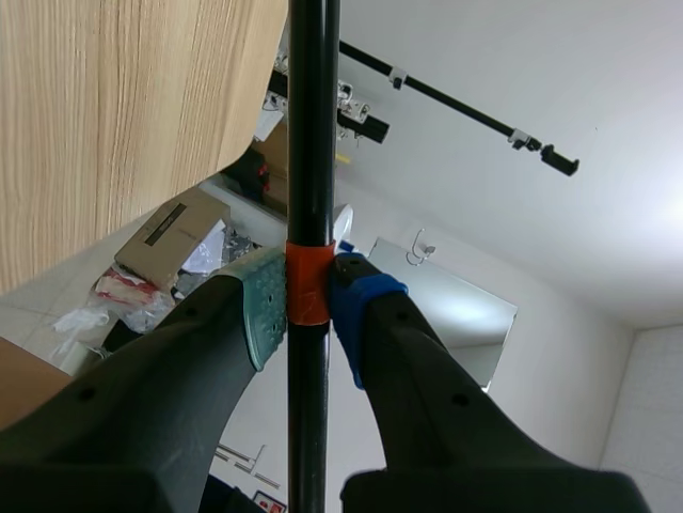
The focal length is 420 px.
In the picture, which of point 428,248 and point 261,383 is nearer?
point 261,383

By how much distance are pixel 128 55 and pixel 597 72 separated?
1376mm

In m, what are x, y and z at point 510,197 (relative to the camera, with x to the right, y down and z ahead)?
(0.751, -0.263, 1.923)

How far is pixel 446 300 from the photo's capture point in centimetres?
244.2

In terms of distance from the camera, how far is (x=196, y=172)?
15.27 inches

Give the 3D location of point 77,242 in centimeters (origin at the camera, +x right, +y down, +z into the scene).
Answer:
(-17.9, -0.8, 27.3)

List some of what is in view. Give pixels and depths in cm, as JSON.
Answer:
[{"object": "rod", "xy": [311, 127], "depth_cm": 9.9}]

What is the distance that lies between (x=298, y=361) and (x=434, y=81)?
1.606m

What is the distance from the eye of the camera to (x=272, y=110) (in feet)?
6.258

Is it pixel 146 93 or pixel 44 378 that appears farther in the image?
pixel 44 378

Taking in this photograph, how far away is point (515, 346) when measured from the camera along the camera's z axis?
2371 millimetres

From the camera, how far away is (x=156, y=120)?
0.292 meters

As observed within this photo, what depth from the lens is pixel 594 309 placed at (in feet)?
8.013

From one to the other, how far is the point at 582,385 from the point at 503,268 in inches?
30.64

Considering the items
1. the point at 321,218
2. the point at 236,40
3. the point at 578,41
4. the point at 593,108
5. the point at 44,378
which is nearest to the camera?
the point at 321,218

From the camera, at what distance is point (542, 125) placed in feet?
4.860

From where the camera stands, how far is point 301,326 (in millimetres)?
116

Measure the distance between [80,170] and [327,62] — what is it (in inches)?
8.52
